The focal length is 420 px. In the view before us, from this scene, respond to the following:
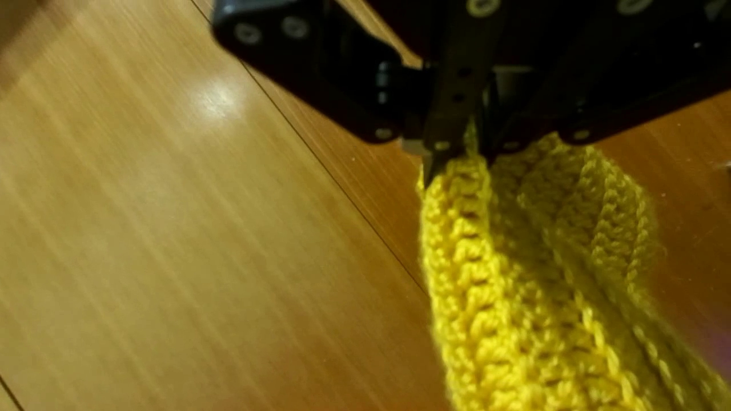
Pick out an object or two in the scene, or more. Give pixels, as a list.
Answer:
- yellow crocheted towel [508, 297]

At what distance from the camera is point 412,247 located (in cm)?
27.3
